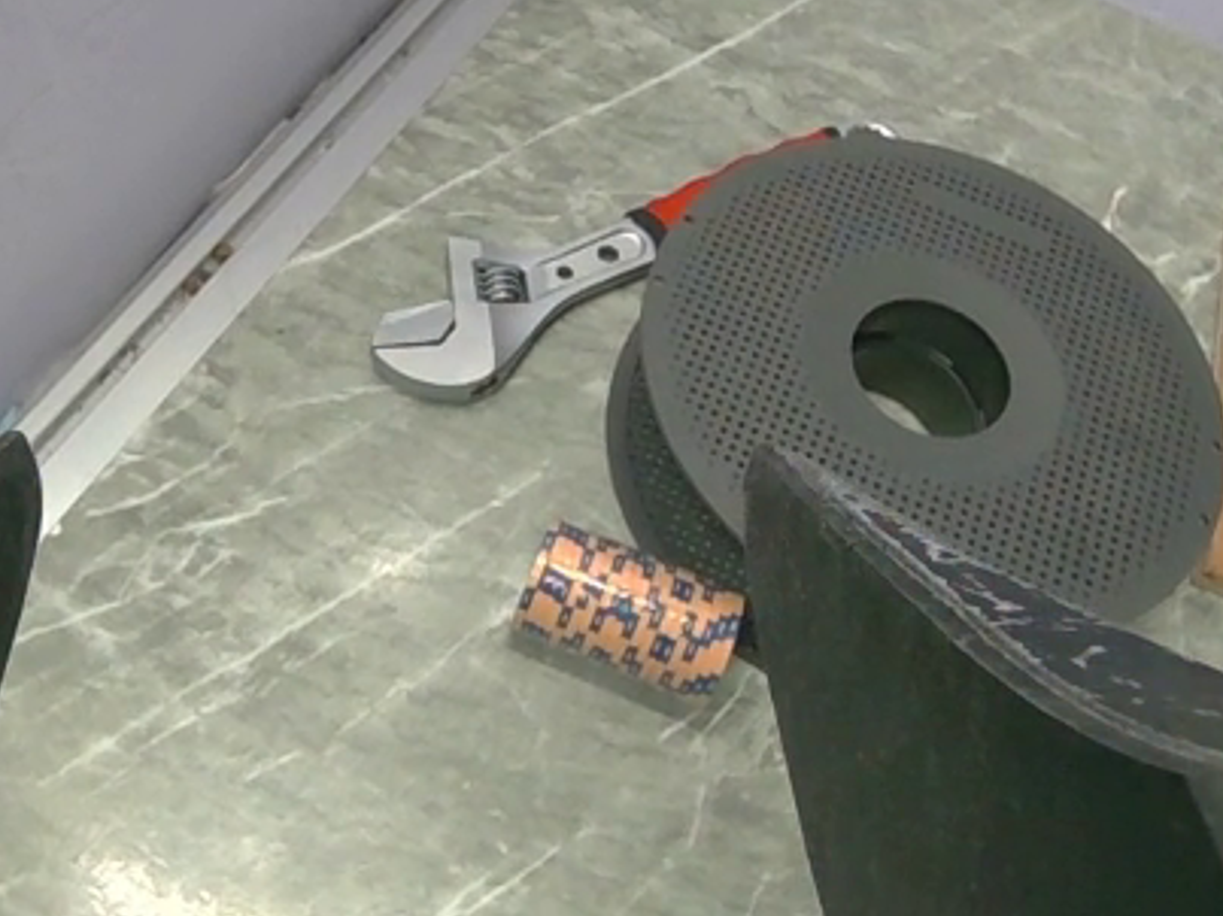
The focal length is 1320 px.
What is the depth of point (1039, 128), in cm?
59.7
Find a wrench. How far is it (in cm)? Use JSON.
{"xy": [447, 347], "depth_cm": 49.2}
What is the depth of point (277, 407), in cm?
48.8
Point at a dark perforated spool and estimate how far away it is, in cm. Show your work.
Position in the image: (848, 225)
Edge pixels: (646, 297), (1221, 425)
Span in pixels = √((1221 - 646)² + (425 - 297)²) = 589 px
Physical span ≈ 19.7 cm
Distance from the camera = focal length · physical span / span in pixels = 1320 · 19.7 / 589 = 44.1 cm
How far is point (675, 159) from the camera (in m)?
0.571
